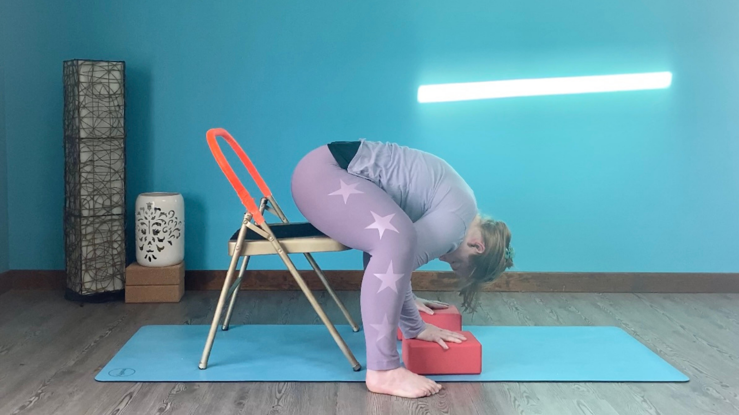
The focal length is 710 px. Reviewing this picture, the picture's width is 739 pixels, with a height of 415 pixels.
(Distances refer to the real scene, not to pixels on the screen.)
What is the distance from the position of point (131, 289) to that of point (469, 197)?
184cm

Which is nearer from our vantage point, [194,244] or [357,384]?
[357,384]

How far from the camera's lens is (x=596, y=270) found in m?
3.82

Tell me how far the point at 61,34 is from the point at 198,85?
0.71 m

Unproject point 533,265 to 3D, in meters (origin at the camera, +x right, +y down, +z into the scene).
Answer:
(0.88, 0.31, 3.81)

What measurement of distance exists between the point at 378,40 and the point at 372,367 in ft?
6.26

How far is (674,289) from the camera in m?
3.79

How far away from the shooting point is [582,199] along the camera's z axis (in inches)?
149

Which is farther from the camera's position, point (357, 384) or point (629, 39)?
point (629, 39)

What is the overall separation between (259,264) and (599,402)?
201cm

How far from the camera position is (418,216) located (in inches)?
100

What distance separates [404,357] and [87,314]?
1571mm

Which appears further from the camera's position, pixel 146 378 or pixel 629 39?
pixel 629 39

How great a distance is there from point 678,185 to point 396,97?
157 centimetres

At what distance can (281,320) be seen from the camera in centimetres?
319

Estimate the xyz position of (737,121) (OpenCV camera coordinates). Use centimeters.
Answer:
(194, -45, 377)

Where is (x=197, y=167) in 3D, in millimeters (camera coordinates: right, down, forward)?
(-890, -207, 3699)

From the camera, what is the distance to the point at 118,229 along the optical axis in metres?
3.51

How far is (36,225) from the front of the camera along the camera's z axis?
12.1 ft

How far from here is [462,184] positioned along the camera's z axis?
250cm

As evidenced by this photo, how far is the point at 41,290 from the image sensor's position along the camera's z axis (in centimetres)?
365
